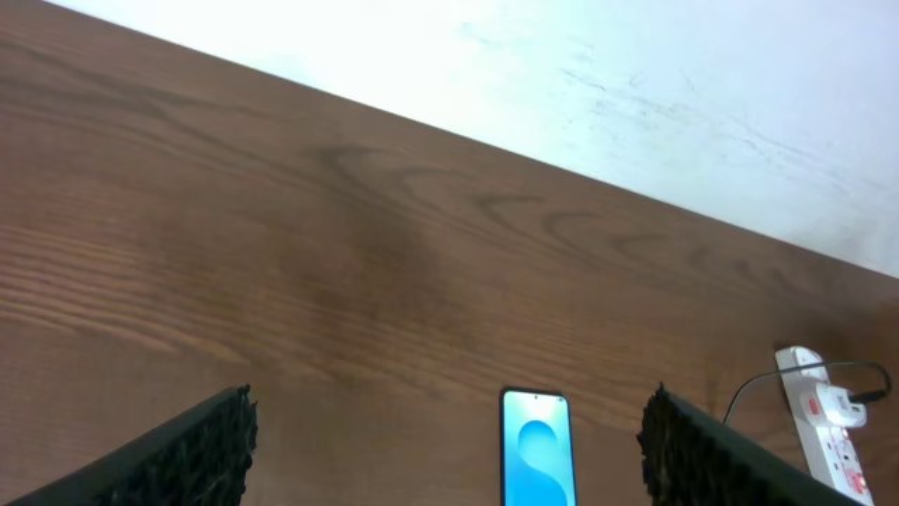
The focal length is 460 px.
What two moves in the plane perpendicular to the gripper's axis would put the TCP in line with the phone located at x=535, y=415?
Right by 83 mm / down by 274 mm.

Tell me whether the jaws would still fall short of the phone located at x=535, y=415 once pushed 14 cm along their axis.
Yes.

